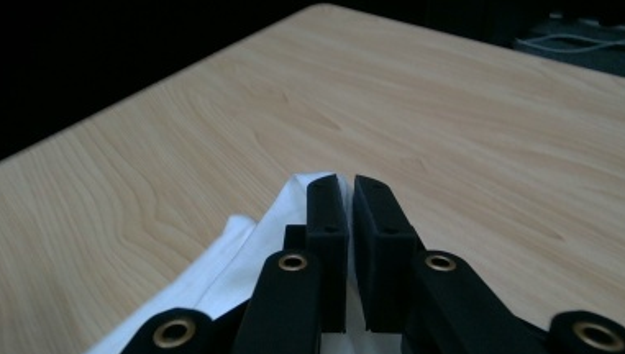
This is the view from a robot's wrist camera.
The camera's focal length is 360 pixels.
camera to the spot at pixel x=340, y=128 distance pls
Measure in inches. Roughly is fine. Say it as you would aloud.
twelve inches

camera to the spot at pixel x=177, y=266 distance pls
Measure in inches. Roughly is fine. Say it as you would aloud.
nine inches

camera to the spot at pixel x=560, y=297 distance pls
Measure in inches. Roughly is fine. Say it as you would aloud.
seven inches

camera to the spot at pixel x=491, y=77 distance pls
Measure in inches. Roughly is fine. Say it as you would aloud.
thirteen inches

